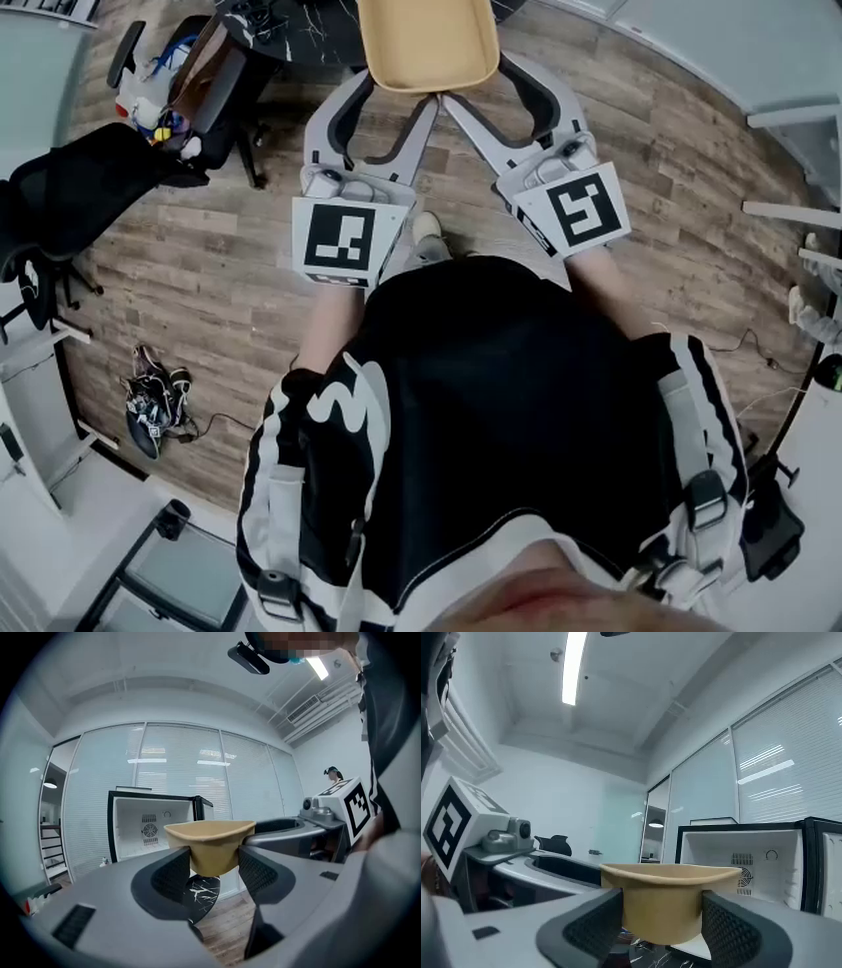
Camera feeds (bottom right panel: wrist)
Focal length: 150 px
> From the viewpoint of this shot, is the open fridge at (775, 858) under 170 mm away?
No
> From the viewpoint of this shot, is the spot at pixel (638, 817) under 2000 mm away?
No
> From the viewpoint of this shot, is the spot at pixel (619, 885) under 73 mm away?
No
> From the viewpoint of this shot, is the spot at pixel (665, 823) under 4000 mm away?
Yes
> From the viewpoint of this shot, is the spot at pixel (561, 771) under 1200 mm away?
No
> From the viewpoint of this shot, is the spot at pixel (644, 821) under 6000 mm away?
Yes
